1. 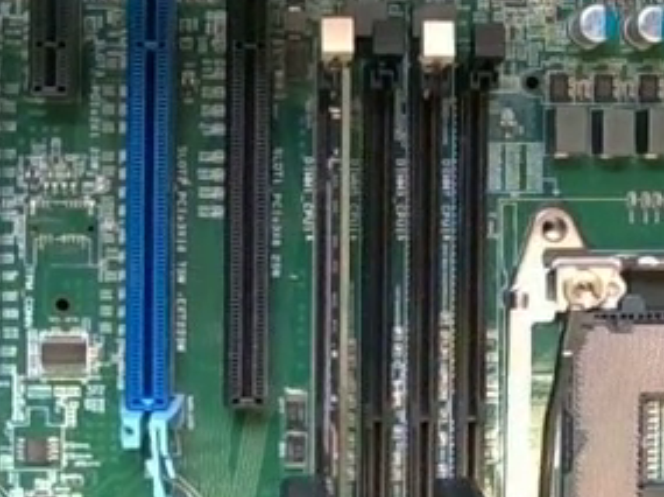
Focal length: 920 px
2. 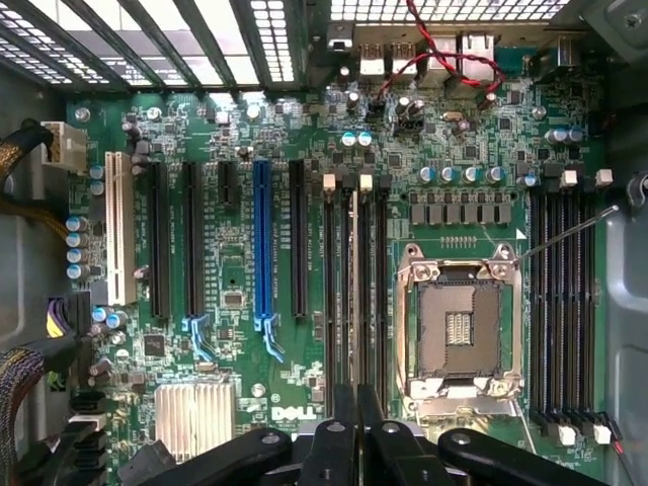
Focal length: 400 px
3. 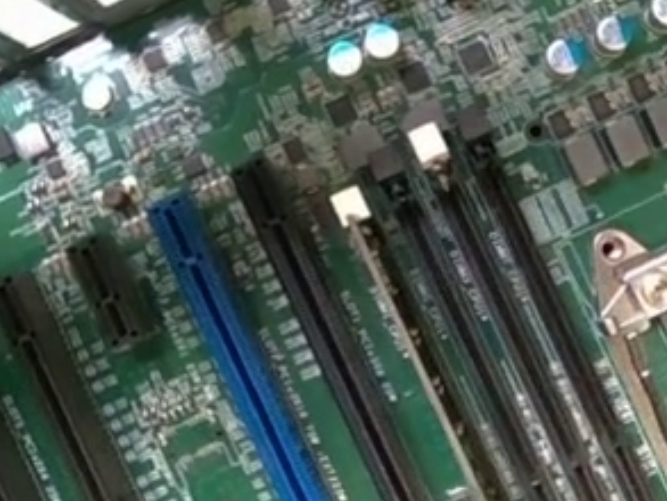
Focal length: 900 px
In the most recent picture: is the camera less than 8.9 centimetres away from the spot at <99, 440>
No
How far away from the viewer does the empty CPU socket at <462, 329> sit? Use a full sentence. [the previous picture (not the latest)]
The depth at the empty CPU socket at <462, 329> is 24.0 centimetres.
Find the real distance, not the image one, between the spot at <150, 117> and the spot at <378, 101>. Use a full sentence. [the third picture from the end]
Going straight from the spot at <150, 117> to the spot at <378, 101> covers 4.9 centimetres.
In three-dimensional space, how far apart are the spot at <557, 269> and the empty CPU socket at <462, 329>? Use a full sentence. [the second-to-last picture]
The straight-line distance between the spot at <557, 269> and the empty CPU socket at <462, 329> is 6.7 centimetres.
